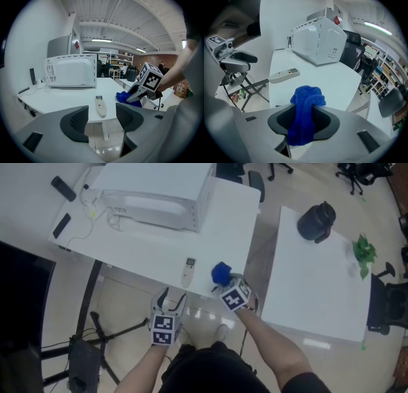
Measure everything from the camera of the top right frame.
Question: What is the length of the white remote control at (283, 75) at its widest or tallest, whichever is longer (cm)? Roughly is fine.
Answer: 13 centimetres

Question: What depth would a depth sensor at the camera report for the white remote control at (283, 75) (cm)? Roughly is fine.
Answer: 18 centimetres

